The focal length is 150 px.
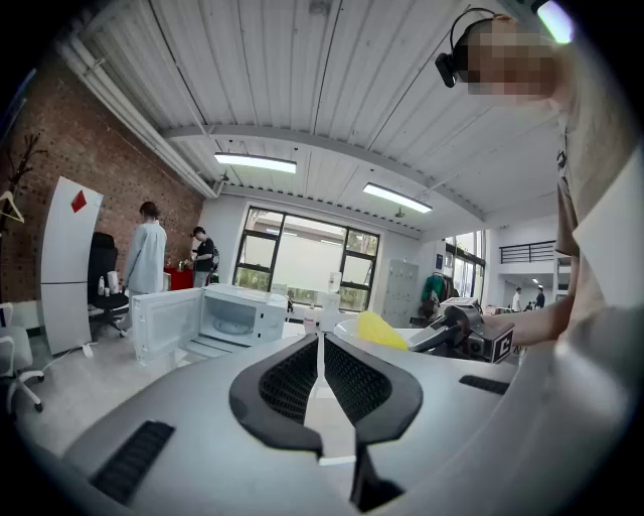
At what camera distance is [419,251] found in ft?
13.328

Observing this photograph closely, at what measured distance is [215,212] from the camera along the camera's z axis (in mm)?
3245

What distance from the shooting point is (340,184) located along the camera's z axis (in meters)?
2.724

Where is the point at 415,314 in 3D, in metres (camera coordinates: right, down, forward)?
(2.707, 1.624, 3.921)

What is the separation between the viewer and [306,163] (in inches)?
88.58

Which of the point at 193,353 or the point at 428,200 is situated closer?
the point at 193,353

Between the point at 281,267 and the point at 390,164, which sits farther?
the point at 281,267

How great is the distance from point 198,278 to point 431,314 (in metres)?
5.530

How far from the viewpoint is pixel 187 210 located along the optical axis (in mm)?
2620

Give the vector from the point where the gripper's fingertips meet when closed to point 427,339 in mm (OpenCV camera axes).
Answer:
(164, 78, 95)

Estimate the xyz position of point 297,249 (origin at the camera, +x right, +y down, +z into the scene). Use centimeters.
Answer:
(-64.4, -25.8, 384.2)

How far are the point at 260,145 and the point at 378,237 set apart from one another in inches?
139.56

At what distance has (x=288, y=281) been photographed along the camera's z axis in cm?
378.4

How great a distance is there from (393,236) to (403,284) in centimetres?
137.0

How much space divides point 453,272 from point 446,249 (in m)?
0.882

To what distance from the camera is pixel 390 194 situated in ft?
6.635

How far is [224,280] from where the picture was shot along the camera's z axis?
3213 mm

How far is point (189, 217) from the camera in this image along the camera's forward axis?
108.20 inches

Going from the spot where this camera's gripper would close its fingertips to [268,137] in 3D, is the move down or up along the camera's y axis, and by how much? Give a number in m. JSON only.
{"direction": "up", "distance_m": 1.569}

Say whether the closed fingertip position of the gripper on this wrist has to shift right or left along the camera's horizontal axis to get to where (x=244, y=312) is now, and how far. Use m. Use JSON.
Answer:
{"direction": "left", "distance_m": 0.516}

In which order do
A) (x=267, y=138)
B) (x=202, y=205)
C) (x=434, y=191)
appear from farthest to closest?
(x=202, y=205)
(x=434, y=191)
(x=267, y=138)

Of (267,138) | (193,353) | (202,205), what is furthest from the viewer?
(202,205)

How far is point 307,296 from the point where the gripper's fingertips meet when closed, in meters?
3.871

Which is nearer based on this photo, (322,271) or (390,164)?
(390,164)

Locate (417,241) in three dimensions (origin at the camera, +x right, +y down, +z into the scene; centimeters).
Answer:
(279.5, -53.9, 407.1)

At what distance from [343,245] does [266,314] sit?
351.2 centimetres

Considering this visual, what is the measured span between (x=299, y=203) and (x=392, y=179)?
2.121 m
